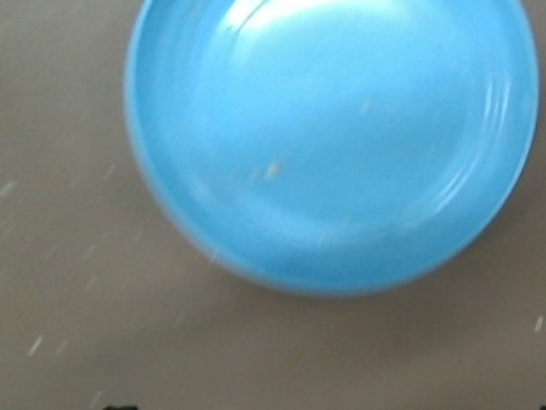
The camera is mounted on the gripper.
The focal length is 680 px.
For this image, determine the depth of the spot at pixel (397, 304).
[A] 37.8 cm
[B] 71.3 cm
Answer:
A
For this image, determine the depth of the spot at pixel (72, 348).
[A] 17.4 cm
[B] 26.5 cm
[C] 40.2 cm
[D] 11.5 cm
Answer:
C
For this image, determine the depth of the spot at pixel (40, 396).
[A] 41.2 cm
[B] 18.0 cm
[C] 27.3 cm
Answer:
A
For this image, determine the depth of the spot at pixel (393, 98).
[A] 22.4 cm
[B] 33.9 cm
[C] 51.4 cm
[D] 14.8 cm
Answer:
B
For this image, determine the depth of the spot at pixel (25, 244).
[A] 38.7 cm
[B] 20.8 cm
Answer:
A
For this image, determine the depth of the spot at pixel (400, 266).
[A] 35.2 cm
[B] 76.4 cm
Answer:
A
